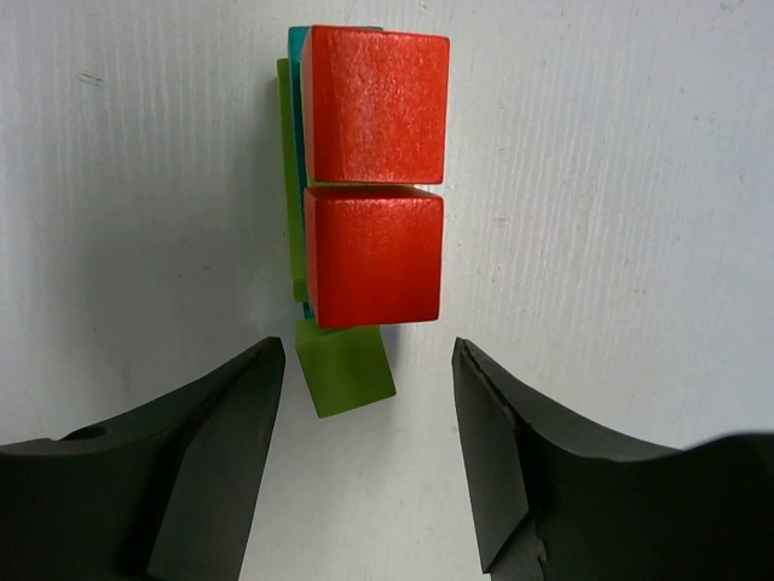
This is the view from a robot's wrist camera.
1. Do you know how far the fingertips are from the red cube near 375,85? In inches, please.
Looks like 3.5 inches.
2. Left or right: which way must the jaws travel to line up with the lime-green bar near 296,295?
Left, that's it.
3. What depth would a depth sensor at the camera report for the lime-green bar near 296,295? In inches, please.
I'd say 6.1 inches.
